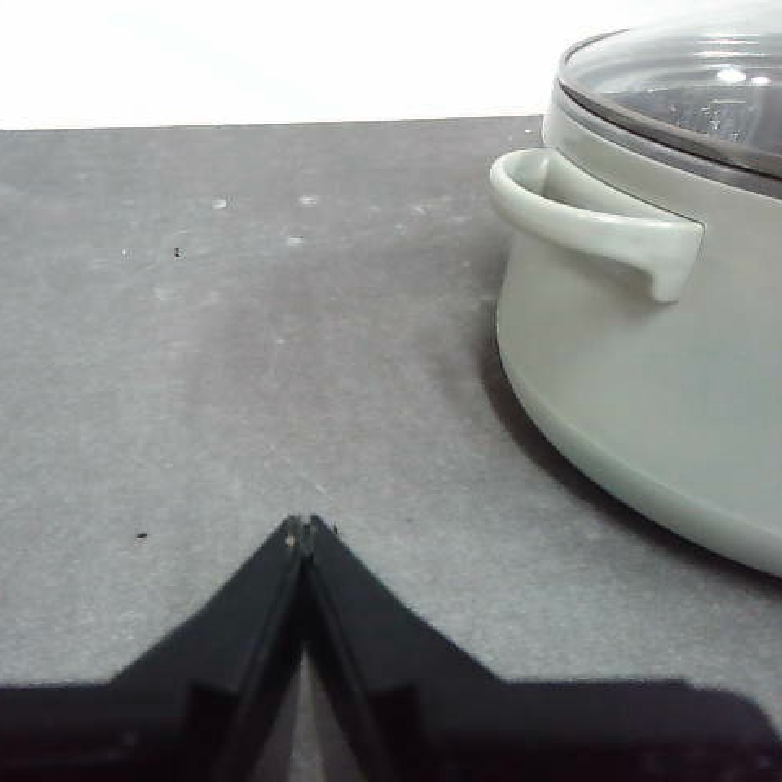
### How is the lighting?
Bright, with an overexposed white background

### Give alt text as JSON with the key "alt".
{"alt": "A pale green-grey pot with a clear lid on a grey surface, with black gripper fingers in the foreground"}

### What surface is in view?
A flat grey surface with small specks

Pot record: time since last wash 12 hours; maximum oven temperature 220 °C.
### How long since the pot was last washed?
The pot was last washed 12 hours ago.

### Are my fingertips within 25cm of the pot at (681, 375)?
Yes.

